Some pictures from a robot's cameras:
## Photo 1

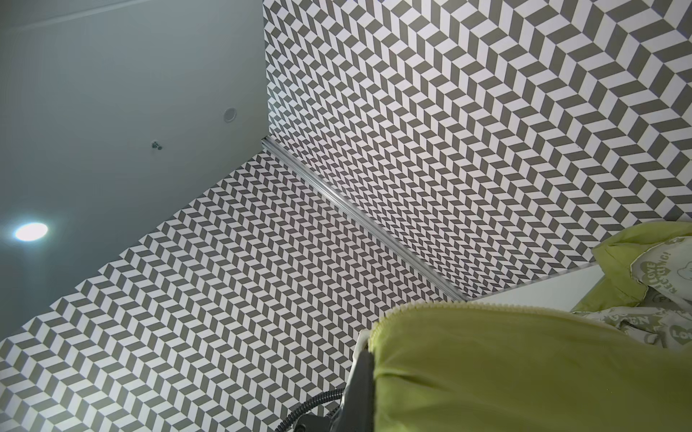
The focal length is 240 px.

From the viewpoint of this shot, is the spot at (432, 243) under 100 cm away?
Yes.

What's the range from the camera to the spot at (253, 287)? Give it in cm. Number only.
77

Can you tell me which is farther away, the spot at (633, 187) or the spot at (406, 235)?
spot at (406, 235)

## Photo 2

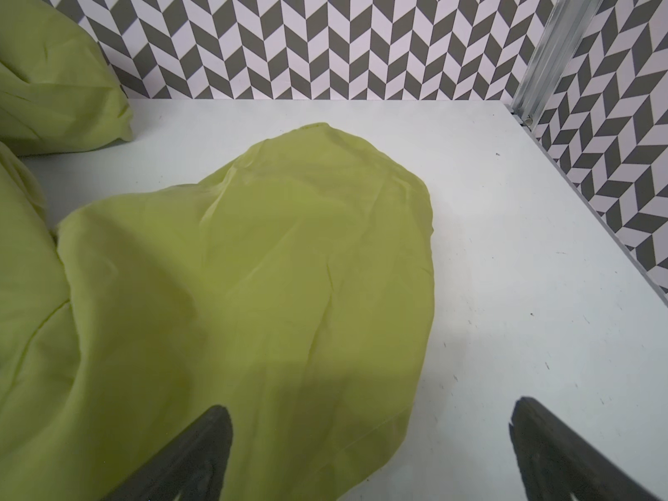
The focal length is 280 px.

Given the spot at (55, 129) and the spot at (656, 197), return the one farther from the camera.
spot at (55, 129)

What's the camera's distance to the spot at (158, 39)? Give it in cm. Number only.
37

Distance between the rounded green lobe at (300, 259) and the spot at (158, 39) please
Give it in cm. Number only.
37

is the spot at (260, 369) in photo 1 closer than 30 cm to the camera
No.

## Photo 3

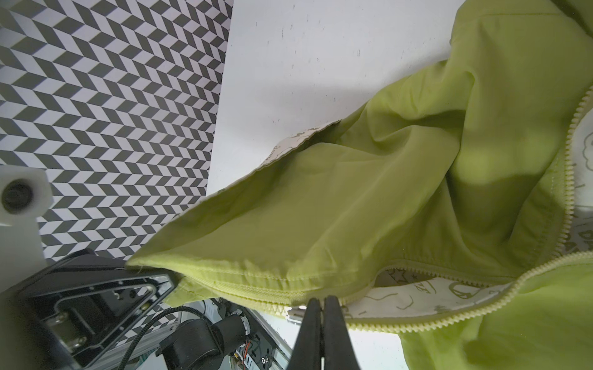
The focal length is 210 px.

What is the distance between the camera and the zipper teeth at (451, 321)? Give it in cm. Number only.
11

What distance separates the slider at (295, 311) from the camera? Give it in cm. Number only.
12

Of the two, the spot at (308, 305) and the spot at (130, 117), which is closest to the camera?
spot at (308, 305)

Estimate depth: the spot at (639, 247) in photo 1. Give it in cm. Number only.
42

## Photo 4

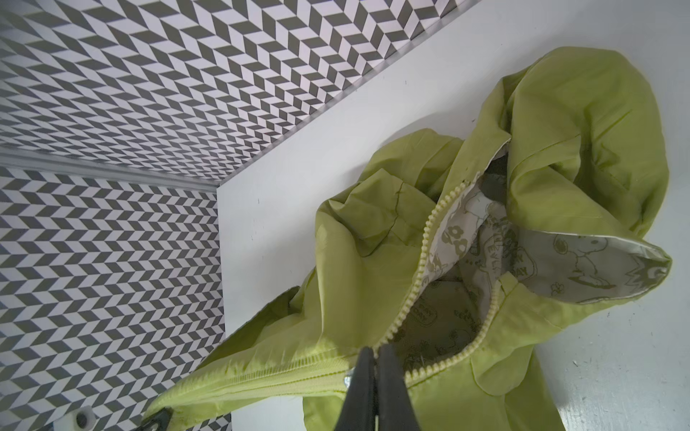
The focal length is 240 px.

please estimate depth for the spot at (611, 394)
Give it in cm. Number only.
24

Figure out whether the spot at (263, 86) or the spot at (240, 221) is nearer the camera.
spot at (263, 86)

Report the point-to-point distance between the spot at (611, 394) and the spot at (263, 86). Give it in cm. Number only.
60

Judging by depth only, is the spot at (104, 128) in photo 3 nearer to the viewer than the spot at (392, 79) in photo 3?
No.

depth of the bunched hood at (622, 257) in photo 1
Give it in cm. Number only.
44

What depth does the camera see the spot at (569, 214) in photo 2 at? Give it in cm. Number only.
28

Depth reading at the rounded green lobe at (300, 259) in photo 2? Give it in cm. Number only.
17

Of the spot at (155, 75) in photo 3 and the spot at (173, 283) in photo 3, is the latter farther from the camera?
No.

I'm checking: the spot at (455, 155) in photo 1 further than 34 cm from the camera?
Yes.

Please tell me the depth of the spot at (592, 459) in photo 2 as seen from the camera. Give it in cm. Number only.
6

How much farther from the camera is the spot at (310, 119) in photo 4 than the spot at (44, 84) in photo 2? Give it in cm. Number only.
24

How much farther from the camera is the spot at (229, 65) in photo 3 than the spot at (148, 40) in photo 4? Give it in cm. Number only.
23

